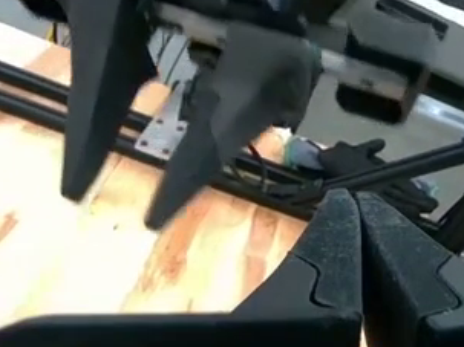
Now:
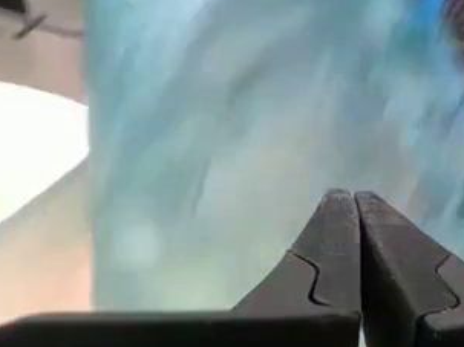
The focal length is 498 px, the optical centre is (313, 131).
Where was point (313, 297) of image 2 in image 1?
on the gripper
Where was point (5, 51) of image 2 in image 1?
out of view
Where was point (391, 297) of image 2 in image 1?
on the gripper
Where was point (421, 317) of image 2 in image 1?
on the gripper
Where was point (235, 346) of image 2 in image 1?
on the gripper
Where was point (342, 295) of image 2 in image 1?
on the gripper
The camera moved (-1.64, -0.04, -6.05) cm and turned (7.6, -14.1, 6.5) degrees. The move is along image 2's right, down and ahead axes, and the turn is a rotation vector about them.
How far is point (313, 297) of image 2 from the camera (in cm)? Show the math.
In image 1: it moves with the camera, so can't triangulate
Estimated depth ≈ 6.2 cm
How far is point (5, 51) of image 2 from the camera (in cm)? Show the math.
In image 1: out of view, so can't triangulate
Estimated depth ≈ 288.8 cm
